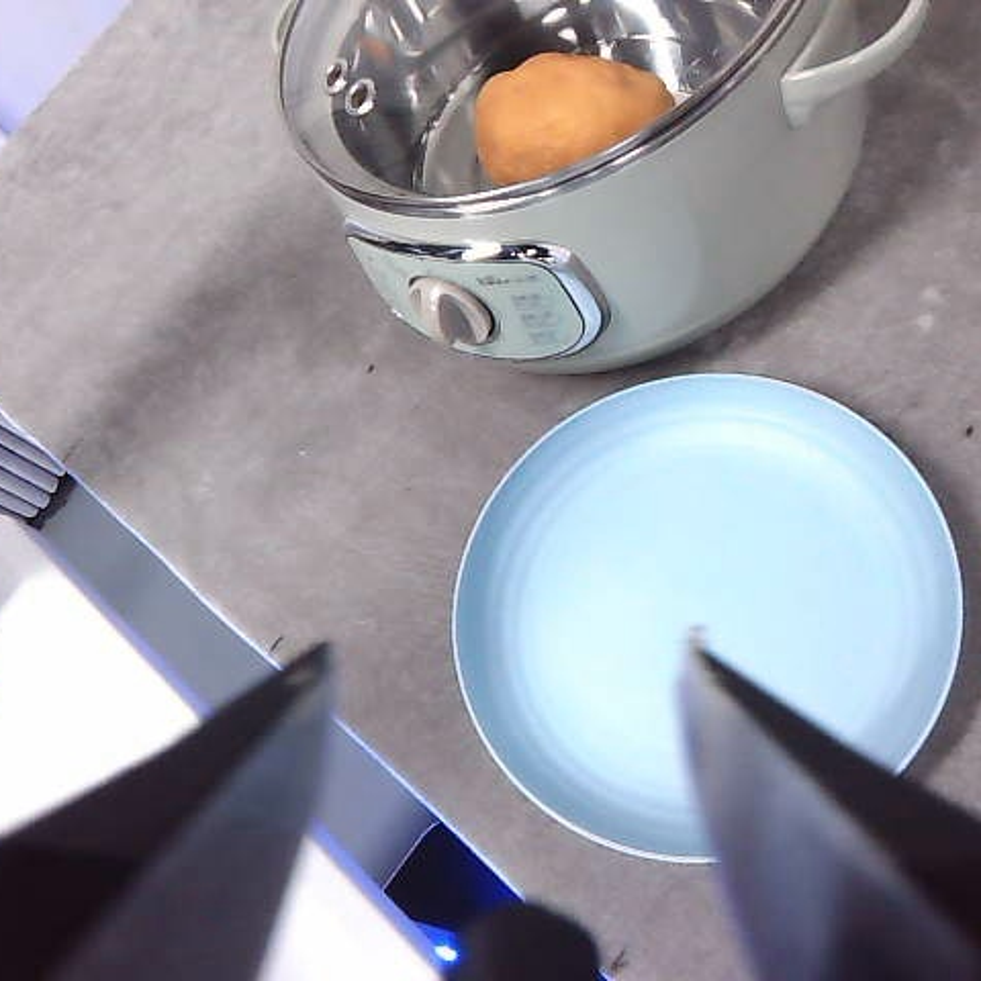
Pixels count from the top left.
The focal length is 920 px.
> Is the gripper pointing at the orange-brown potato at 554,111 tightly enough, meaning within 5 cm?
no
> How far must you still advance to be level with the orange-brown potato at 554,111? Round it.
Close to 12 in.
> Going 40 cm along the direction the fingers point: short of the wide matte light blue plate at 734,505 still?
no
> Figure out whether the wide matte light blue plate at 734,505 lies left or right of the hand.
Looks like right.
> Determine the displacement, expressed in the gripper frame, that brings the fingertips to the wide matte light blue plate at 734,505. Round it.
Go 4 in to the right, 3 in down and 10 in forward.
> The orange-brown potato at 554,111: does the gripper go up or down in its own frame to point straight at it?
In the gripper's own frame, the vertical direction toward the orange-brown potato at 554,111 is up.
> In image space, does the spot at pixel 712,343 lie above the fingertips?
Yes.
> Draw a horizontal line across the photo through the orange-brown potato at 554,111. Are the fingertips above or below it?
In the photo, the fingertips are below the orange-brown potato at 554,111.
